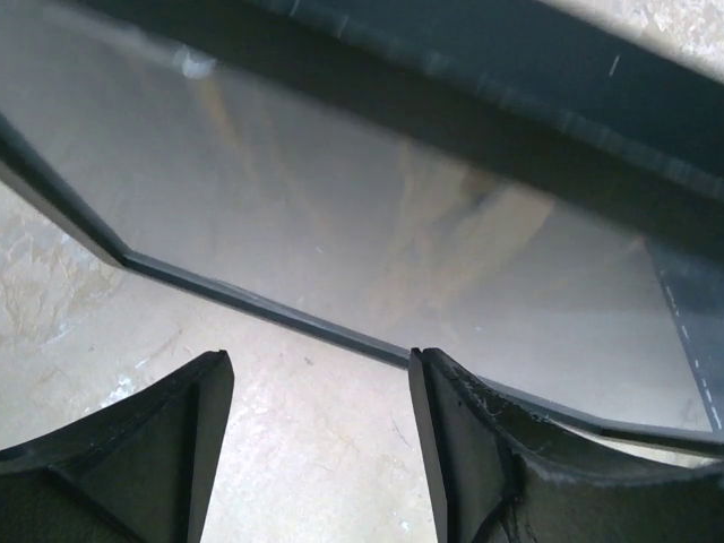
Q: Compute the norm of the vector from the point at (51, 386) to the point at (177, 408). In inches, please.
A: ~13 inches
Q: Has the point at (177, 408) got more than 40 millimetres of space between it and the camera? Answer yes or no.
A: yes
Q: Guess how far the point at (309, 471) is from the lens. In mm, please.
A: ~385 millimetres
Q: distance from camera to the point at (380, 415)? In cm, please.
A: ~39 centimetres
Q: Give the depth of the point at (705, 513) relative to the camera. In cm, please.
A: ~4 centimetres
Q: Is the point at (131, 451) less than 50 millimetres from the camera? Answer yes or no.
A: no
